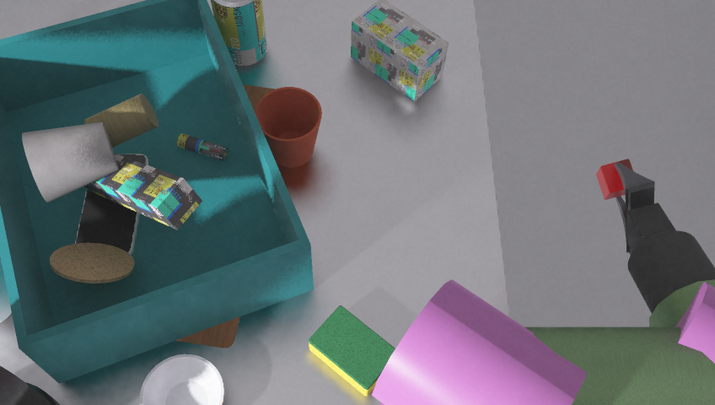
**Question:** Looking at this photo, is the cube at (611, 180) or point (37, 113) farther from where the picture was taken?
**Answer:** point (37, 113)

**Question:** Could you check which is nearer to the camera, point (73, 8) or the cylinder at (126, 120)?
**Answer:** cylinder at (126, 120)

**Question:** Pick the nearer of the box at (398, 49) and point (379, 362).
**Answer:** point (379, 362)

